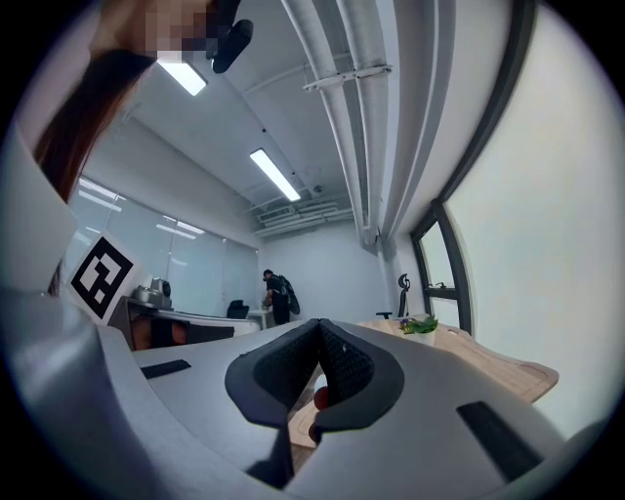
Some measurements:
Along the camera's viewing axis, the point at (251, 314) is 3.006 metres out.
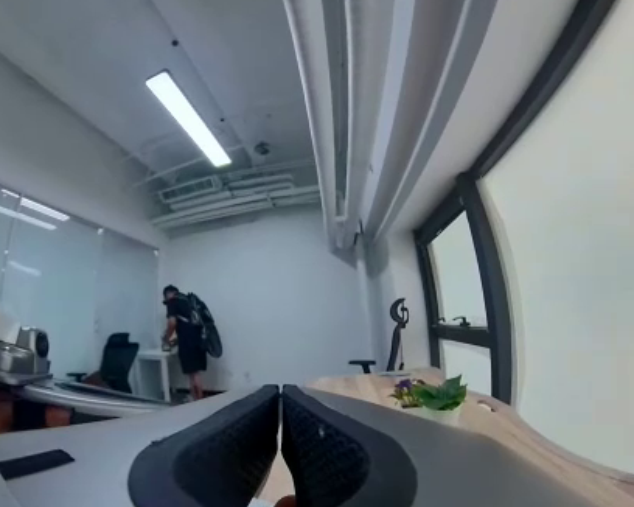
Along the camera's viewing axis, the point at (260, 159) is 3.091 metres out.
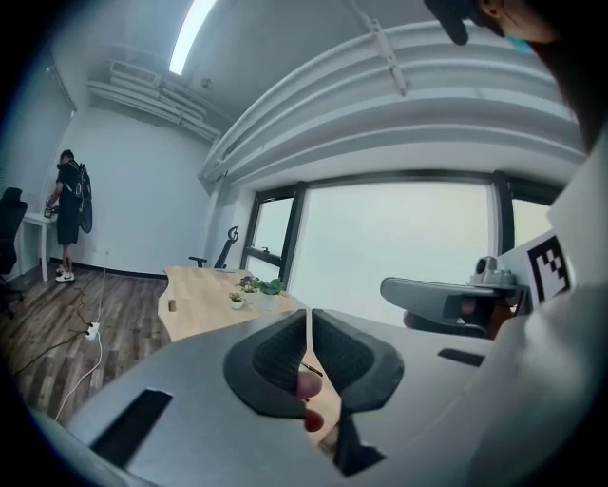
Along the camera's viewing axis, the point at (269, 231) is 1.833 metres out.
